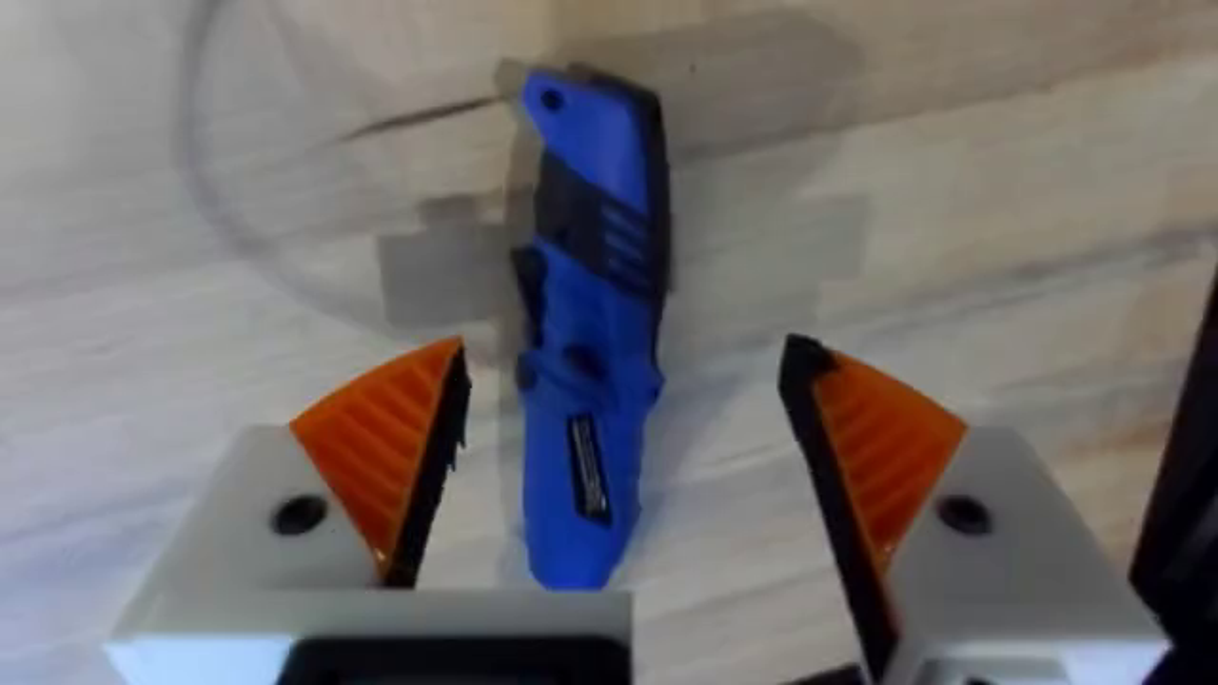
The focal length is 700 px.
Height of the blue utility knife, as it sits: 44 millimeters
